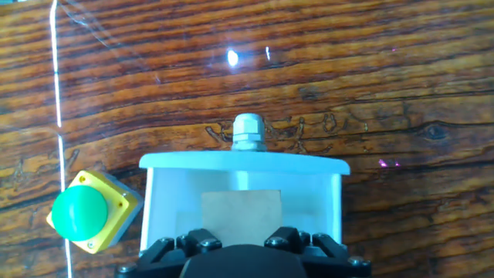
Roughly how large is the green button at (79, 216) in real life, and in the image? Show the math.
Physical span ≈ 5.7 cm
Endpoints: (79, 185), (79, 240)
Apparent span = 240 - 185 = 55 px
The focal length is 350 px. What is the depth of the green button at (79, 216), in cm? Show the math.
Depth = focal length × physical span / apparent span = 350 × 5.7 / 55 = 36.3 cm
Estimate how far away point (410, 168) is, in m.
0.461
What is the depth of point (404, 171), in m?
0.461
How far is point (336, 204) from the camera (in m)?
0.277
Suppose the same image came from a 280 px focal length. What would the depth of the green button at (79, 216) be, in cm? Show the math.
Depth = focal length × physical span / apparent span = 280 × 5.7 / 55 = 29.0 cm
